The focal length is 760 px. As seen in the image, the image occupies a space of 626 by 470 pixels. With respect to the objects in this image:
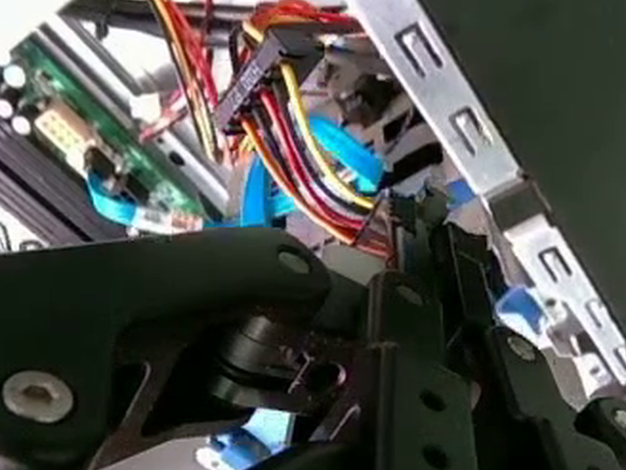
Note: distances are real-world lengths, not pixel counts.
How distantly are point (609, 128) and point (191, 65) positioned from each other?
0.143 meters

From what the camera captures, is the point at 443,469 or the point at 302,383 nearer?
the point at 443,469

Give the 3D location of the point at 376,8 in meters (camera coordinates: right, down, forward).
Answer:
(0.013, -0.044, 0.151)

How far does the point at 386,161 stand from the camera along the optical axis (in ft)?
0.900

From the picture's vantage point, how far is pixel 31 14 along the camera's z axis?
0.158 m

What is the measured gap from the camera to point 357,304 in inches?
4.70

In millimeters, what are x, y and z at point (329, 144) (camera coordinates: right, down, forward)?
(5, -27, 232)

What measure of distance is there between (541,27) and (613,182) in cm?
4.3

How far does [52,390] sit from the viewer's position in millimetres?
72

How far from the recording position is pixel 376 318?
0.353ft

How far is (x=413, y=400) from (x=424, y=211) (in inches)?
3.04

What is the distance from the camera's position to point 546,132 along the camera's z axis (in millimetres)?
162

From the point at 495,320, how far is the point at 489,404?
0.068 feet

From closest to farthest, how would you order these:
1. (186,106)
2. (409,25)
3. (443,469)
(443,469) < (409,25) < (186,106)

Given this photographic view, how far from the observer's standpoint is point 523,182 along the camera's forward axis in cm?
17.7

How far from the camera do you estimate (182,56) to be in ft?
0.828

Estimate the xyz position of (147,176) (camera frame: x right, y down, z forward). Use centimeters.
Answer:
(-7.4, -2.6, 35.4)

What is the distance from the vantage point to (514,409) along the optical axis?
10.5 centimetres

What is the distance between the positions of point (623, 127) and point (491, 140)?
28 mm

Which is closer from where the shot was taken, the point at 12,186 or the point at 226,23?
the point at 226,23

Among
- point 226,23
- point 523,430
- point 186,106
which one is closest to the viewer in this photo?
point 523,430

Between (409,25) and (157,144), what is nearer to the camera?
(409,25)
